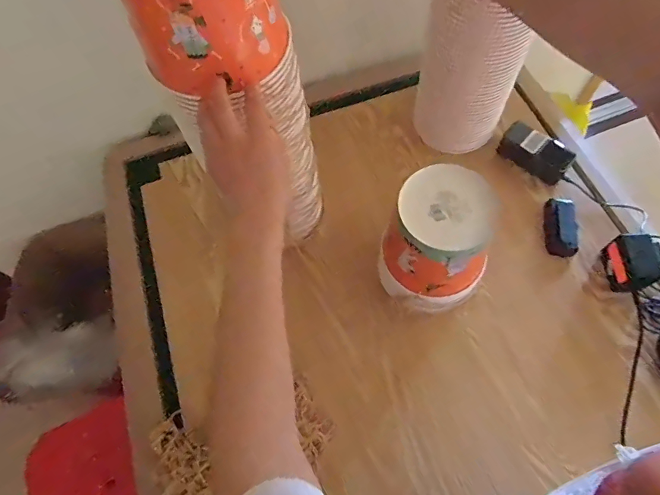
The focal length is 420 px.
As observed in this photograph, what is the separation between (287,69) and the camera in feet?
1.485

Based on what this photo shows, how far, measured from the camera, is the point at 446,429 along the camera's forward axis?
60.9 cm

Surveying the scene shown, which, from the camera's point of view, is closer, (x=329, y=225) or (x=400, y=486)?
(x=400, y=486)

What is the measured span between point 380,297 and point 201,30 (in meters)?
0.464

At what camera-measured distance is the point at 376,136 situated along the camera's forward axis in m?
0.818

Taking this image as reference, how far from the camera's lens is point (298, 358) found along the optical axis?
0.650 m

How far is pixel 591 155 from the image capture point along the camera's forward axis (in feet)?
2.556

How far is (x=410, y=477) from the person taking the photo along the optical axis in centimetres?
58.7

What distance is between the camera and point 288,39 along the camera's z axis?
1.450 ft

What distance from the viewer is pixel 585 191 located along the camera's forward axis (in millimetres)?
738

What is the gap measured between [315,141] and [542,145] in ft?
1.394

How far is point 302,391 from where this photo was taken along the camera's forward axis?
2.062 ft

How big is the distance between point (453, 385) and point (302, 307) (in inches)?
10.47

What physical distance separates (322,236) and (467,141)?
339 mm

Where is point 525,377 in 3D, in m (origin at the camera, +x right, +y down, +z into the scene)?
(0.297, 0.196, 0.620)

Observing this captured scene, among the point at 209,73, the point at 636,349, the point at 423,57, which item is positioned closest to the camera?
the point at 209,73

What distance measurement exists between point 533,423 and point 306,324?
1.210 feet

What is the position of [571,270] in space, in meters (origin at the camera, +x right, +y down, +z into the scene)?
(0.403, 0.039, 0.677)

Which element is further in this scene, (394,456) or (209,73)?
(394,456)

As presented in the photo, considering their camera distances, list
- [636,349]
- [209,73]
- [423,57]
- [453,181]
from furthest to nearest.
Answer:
[423,57] > [636,349] > [453,181] > [209,73]

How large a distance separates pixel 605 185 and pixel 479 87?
0.973 feet

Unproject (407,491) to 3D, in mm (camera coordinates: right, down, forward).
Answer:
(109, 341, 579)

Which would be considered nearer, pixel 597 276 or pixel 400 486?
pixel 400 486
